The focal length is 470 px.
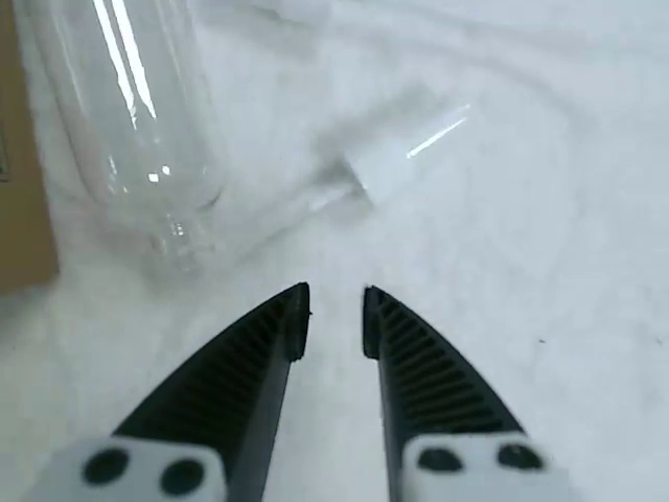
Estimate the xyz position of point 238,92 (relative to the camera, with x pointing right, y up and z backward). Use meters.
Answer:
(-0.039, 0.058, -0.174)

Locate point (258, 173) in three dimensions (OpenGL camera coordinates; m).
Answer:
(-0.032, 0.029, -0.176)

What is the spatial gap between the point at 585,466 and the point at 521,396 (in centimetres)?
3.8

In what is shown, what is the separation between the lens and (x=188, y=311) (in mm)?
178

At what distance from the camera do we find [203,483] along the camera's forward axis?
0.07 metres

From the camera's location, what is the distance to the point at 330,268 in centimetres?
17.9

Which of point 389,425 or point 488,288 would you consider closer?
point 389,425

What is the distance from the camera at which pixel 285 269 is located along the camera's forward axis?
7.02 inches

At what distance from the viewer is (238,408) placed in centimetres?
9.1

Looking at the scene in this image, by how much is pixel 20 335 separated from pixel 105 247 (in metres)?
0.05

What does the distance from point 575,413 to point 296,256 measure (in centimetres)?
12.4

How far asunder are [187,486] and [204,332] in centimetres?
11.2

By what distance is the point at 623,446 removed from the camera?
185mm

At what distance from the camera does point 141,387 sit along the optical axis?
7.03 inches

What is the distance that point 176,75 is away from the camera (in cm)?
17.2

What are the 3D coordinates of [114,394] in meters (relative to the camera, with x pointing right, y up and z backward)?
(-0.087, -0.054, -0.179)

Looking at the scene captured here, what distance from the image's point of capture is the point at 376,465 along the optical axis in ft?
0.60

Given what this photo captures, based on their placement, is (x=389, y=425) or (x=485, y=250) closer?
(x=389, y=425)

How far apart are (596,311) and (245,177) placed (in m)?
0.14

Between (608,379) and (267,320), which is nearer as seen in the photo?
(267,320)

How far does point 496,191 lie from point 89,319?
16.1 cm
